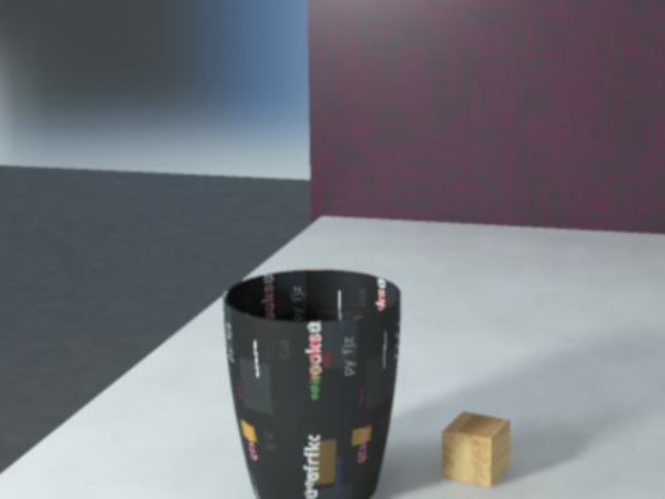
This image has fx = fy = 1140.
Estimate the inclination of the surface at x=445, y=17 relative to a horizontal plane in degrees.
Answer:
90 degrees.
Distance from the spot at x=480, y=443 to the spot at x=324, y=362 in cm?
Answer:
10.2 centimeters.
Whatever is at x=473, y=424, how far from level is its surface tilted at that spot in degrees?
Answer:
0 degrees.
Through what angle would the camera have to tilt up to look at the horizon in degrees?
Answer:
15 degrees.
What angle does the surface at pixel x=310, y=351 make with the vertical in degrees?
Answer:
2 degrees.
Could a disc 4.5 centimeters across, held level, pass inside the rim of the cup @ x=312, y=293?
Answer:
Yes.
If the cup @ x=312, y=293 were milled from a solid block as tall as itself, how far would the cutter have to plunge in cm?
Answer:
9.8 centimeters.
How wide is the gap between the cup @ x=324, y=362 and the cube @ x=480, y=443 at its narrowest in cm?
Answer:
2.7 centimeters.
